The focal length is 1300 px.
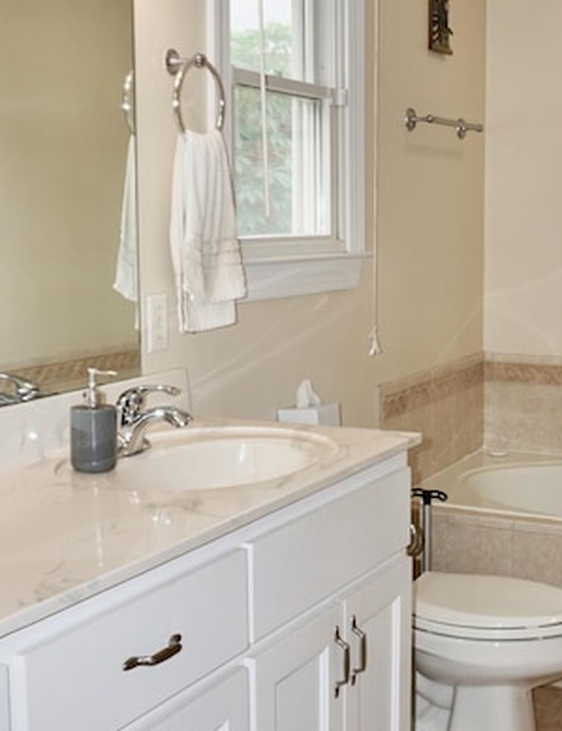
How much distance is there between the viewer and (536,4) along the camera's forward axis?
4.25 meters

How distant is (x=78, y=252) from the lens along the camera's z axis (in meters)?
2.40

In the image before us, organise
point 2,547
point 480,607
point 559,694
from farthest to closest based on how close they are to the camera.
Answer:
point 559,694 → point 480,607 → point 2,547

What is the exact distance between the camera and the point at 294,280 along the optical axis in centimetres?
306

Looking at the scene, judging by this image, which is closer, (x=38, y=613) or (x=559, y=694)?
(x=38, y=613)

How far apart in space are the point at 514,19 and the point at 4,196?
8.33 feet

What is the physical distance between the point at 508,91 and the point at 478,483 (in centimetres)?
131

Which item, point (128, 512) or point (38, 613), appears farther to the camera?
point (128, 512)

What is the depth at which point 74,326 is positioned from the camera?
2391mm

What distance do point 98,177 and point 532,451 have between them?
7.63ft

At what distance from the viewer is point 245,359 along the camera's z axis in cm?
291

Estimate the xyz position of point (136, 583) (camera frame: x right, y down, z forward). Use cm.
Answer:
(-18, 27, 158)

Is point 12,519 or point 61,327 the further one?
point 61,327

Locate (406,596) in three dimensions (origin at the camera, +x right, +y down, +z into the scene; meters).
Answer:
(0.24, 0.44, 2.44)

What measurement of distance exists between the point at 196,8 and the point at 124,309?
634 mm

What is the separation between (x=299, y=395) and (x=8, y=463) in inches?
34.4

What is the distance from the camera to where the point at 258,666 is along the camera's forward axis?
1.87m

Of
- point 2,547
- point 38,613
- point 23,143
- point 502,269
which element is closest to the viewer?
point 38,613

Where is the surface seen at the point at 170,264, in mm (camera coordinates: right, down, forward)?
(-219, -199, 2621)

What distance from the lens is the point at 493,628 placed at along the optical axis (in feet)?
9.13

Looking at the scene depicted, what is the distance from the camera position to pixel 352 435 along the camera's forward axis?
241cm

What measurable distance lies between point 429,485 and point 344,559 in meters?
1.79

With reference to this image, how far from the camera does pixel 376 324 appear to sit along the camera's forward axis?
3.54 metres
